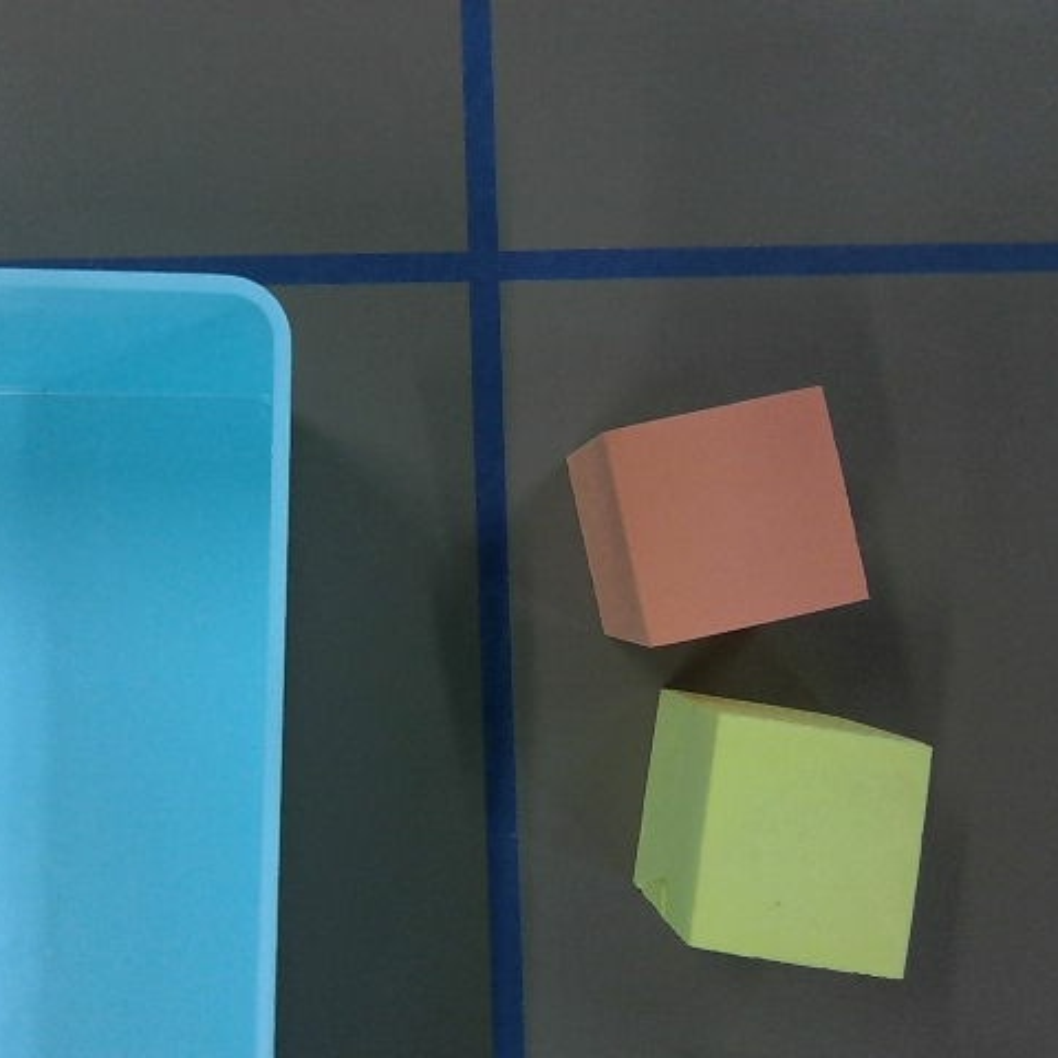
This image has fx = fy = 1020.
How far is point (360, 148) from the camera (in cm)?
34.2
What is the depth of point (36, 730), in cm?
33.2
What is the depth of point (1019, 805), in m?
0.341
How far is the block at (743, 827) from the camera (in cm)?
29.5
